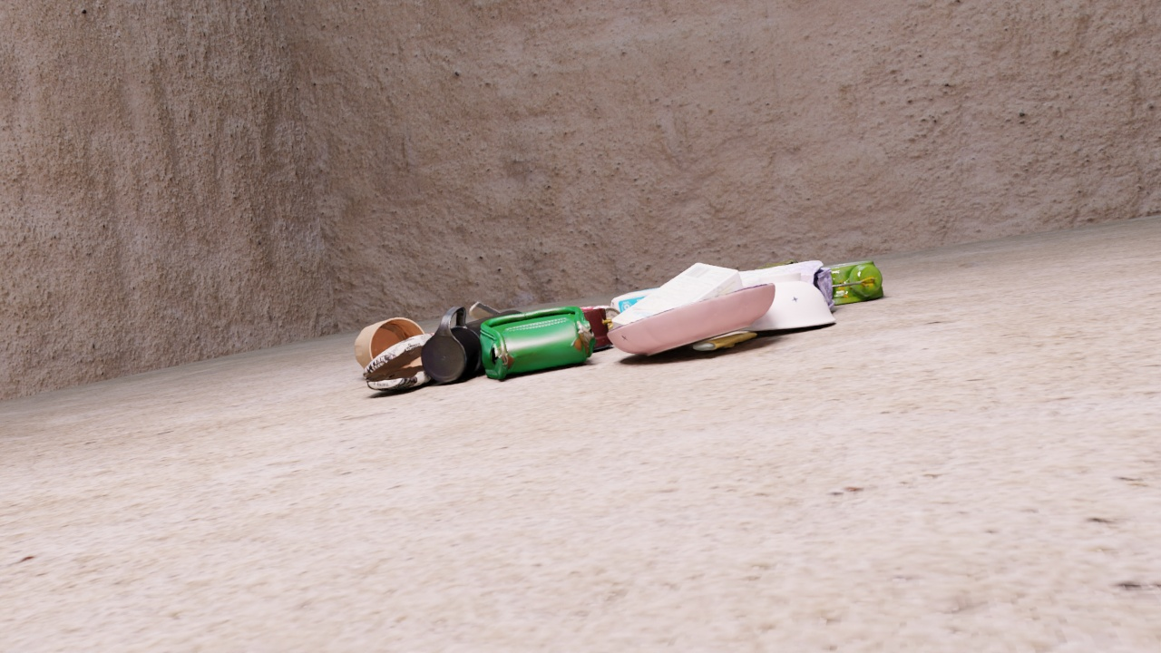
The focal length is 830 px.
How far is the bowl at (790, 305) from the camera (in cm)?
100.8
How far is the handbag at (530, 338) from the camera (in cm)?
98.4
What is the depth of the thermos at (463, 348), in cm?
109.3
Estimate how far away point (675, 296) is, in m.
1.065
